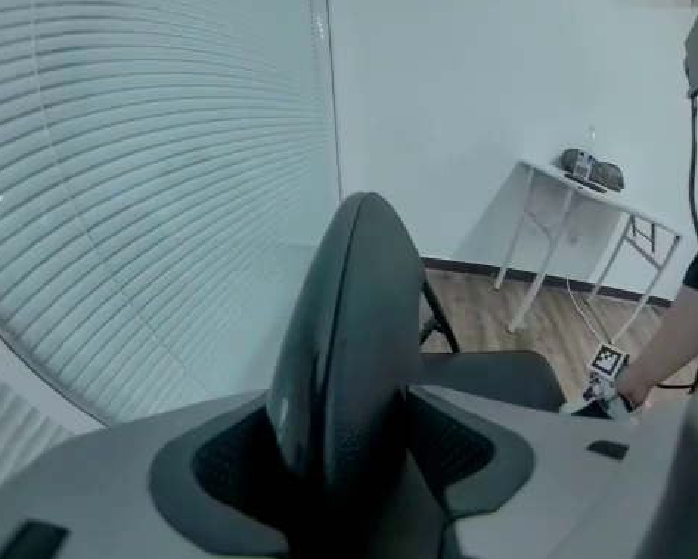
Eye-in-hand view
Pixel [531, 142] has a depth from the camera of 873 mm.
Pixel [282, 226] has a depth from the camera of 623 mm.
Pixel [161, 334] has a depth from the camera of 287 mm.
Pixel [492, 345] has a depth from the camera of 967 mm.
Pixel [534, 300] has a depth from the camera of 1207 mm.
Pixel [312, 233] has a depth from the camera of 814 mm.
